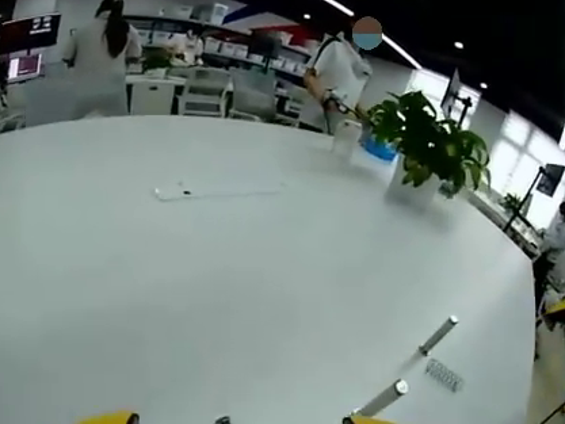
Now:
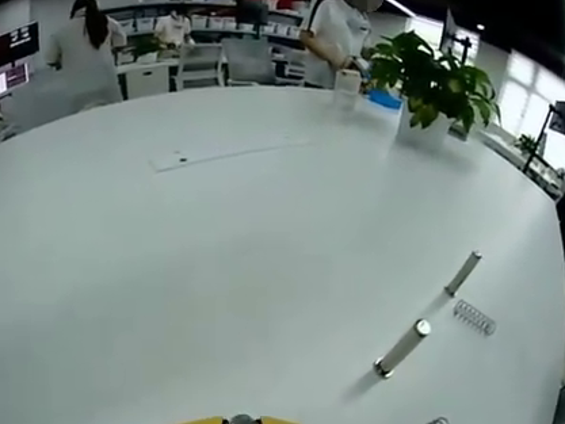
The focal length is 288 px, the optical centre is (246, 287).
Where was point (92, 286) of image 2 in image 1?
[87, 309]
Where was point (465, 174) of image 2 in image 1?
[449, 234]
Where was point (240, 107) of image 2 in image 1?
[242, 143]
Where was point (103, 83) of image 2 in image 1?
[111, 91]
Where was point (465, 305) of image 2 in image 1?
[436, 364]
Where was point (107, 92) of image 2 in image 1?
[114, 102]
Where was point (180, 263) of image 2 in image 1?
[177, 300]
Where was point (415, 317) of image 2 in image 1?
[391, 376]
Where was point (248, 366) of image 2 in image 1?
[237, 408]
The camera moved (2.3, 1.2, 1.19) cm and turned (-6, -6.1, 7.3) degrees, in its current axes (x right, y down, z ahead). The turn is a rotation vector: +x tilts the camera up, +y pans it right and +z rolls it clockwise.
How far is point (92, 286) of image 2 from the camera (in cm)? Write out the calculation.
Same point in image 1: (87, 309)
Lens distortion: too large to triangulate
Depth ~ 22.8 cm
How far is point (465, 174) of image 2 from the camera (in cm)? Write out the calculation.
Same point in image 1: (449, 234)
Lens distortion: too large to triangulate
Depth ~ 55.3 cm
